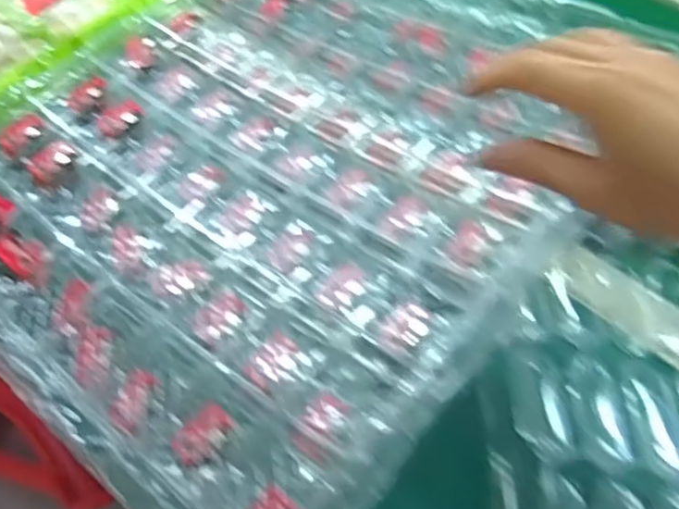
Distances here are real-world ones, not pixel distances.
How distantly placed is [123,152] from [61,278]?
0.117 m

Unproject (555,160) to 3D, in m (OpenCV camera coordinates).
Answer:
(0.088, -0.041, 0.310)

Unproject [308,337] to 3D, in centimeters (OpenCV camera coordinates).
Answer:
(-2.2, 5.0, 39.3)

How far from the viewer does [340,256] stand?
435 millimetres

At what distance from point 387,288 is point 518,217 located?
9.3 centimetres

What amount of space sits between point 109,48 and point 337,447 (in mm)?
377

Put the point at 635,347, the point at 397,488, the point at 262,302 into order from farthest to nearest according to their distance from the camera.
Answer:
the point at 635,347
the point at 262,302
the point at 397,488

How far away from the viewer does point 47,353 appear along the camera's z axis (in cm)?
35.9

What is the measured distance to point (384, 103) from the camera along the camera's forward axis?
503 mm

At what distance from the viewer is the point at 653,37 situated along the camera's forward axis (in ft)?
1.724

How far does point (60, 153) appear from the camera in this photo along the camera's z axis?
17.55 inches

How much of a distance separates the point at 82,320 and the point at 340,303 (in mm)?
162

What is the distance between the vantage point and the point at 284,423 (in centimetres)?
34.9

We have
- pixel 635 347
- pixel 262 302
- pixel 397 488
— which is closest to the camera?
pixel 397 488

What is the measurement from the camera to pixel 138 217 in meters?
0.438

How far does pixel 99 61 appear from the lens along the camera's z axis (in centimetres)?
50.3

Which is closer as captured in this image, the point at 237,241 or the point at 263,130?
the point at 237,241

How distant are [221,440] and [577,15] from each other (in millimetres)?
420

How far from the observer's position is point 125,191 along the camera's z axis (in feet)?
1.465

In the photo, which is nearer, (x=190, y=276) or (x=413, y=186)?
(x=190, y=276)

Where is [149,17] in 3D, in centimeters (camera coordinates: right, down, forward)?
(-17.1, -21.3, 55.2)

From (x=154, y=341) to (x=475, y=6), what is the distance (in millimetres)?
387
